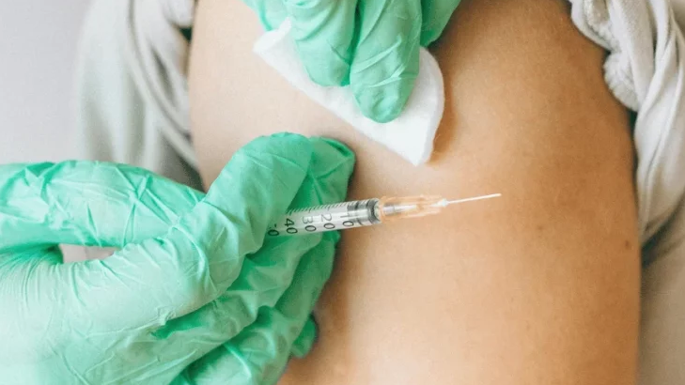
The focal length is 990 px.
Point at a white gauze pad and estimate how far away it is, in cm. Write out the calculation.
Location: (345, 105)
Edge pixels: (255, 49), (437, 128)
Apparent size = √((437 − 255)² + (128 − 49)²) = 198 px
True size ≈ 5.4 cm
Depth = focal length × true size / apparent size = 990 × 5.4 / 198 = 27.0 cm
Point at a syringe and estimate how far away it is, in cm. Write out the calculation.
Location: (362, 212)
Edge pixels: (268, 230), (499, 195)
Apparent size = √((499 − 268)² + (230 − 195)²) = 234 px
True size ≈ 6.1 cm
Depth = focal length × true size / apparent size = 990 × 6.1 / 234 = 25.8 cm
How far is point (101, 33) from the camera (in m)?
0.356
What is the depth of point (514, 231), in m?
0.261
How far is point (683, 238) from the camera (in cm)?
29.1
